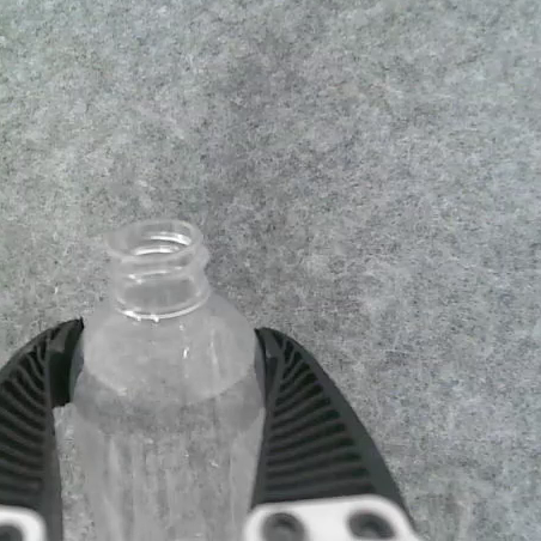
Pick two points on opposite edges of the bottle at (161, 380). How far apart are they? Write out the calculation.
Actual span ≈ 4.4 cm
Opposite edges: (72, 380), (262, 380)
Apparent span = 262 - 72 = 190 px
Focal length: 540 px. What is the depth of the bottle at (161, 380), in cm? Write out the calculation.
Depth = focal length × actual span / apparent span = 540 × 4.4 / 190 = 12.5 cm
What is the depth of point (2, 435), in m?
0.10
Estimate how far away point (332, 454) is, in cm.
9.1
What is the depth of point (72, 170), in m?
0.22
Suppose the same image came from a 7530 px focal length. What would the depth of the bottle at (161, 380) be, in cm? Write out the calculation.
Depth = focal length × actual span / apparent span = 7530 × 4.4 / 190 = 174.4 cm
